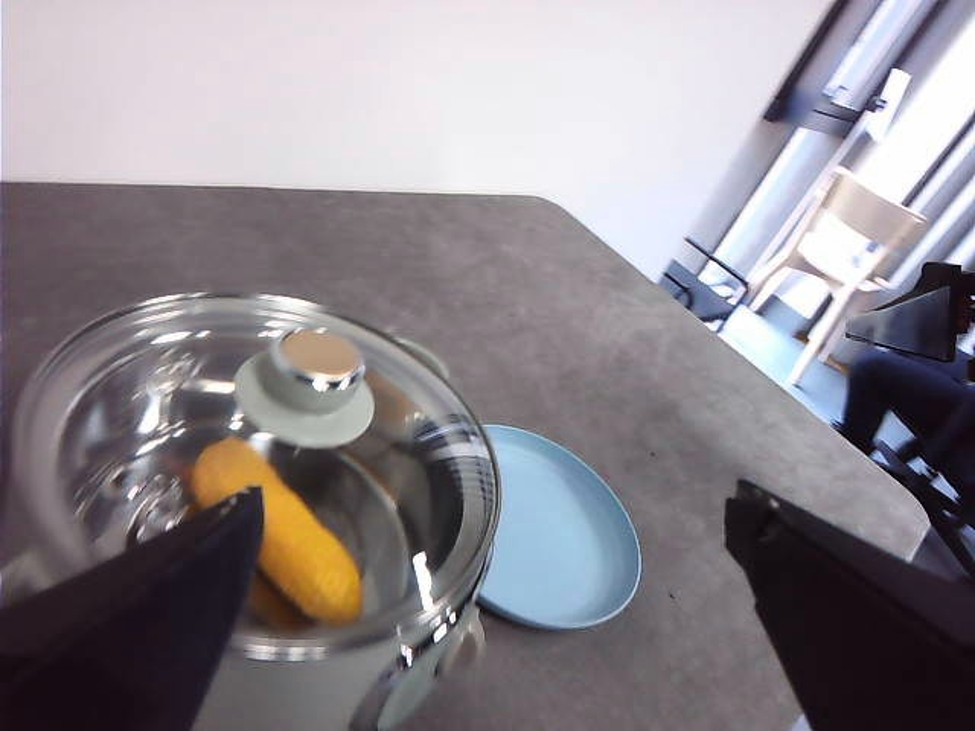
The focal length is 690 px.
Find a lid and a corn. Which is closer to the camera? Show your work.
Lid: at (313, 395), depth ≈ 32.9 cm
Corn: at (310, 564), depth ≈ 37.1 cm
Depths: 32.9 < 37.1
Answer: lid
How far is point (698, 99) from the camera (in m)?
1.348
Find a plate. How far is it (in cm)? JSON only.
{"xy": [564, 571], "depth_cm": 54.8}
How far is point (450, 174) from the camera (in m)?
1.050
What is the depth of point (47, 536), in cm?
27.8
